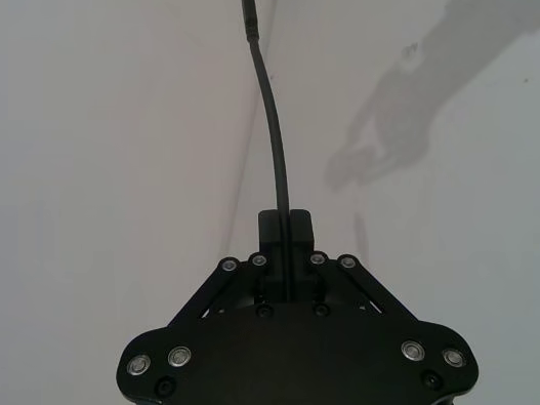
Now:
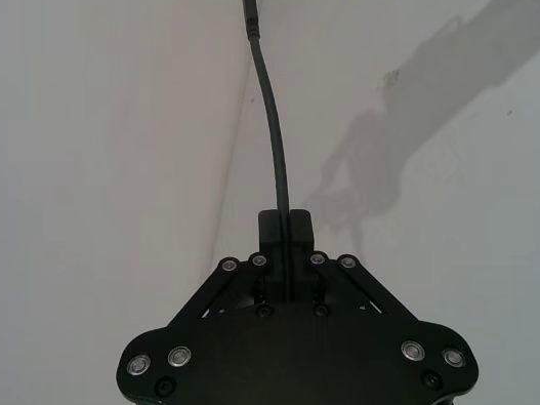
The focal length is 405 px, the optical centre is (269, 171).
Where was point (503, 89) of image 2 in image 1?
[520, 60]
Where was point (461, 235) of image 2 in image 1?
[474, 199]
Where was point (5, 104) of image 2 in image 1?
[34, 75]
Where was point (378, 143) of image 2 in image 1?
[395, 114]
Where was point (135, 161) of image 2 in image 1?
[157, 133]
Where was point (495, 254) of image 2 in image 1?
[506, 216]
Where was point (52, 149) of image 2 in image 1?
[79, 119]
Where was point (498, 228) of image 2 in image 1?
[510, 191]
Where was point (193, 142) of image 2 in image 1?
[211, 116]
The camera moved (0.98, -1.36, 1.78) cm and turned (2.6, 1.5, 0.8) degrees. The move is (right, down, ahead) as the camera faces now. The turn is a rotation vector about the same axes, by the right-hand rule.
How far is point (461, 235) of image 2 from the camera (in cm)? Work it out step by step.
Same point in image 1: (474, 199)
Lens distortion: small
Corrected for the turn = (474, 199) rotated by (-2.6, -1.5, -0.8) degrees = (462, 214)
Shift in y = 214 - 235 = -21 px
Pixels from centre = 214 - 171 = 43 px
Depth = (focal length * move down - pixels from centre * move ahead) / shift = (405 * (-1.36) - 43 * 1.78) / (-21) = (-550.8 - 76.54) / (-21) = -627.34 / (-21) = 29.9 cm
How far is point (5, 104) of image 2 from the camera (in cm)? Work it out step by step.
Same point in image 1: (34, 75)
Lens distortion: small
Corrected for the turn = (34, 75) rotated by (-2.6, -1.5, -0.8) degrees = (21, 96)
Shift in x = 21 - 5 = 16 px
Pixels from centre = 21 - 269 = -248 px
Depth = (focal length * move right - pixels from centre * move ahead) / shift = (405 * 0.98 - (-248) * 1.78) / 16 = (396.9 - (-441.44)) / 16 = 838.34 / 16 = 52.4 cm
